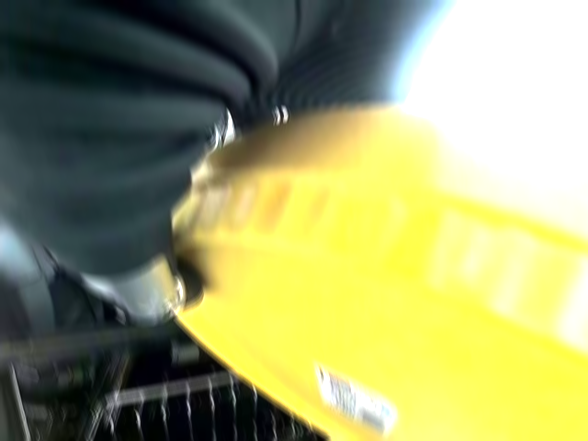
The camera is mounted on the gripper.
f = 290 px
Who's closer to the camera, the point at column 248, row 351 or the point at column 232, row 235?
point at column 232, row 235
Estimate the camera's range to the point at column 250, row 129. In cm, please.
8.5
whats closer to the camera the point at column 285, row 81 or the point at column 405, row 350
point at column 285, row 81
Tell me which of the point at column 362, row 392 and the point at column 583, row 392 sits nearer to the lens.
point at column 583, row 392
